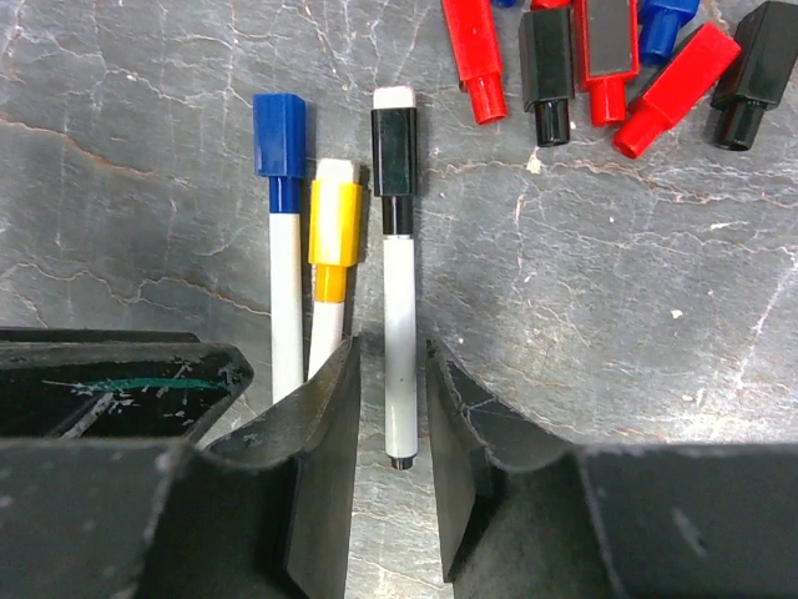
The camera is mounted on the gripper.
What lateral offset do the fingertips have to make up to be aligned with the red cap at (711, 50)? Maybe 8 cm to the right.
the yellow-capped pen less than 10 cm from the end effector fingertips yes
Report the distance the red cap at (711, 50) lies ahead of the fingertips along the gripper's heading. Still 4 cm.
